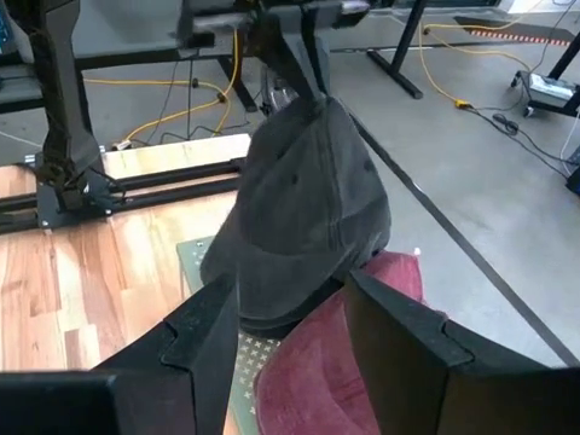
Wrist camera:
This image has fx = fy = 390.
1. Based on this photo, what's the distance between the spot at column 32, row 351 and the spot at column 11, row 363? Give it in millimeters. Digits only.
28
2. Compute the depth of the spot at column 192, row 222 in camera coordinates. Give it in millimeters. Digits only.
743
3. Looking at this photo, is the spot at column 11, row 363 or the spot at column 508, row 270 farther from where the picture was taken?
spot at column 508, row 270
